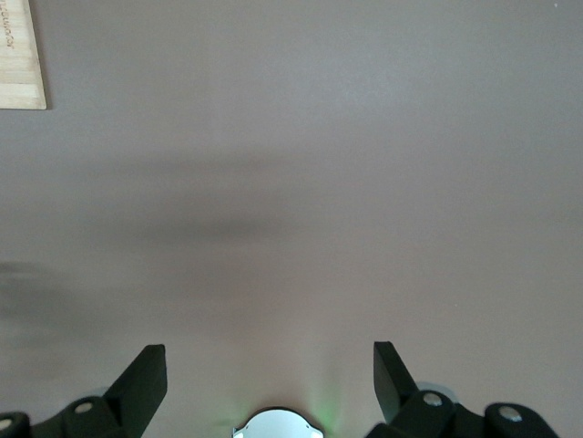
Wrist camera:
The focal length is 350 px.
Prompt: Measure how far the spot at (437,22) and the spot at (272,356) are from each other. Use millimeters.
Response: 631mm

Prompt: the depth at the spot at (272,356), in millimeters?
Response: 680mm

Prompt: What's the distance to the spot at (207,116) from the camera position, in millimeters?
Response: 555mm

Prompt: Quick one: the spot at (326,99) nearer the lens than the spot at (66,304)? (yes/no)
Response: Yes

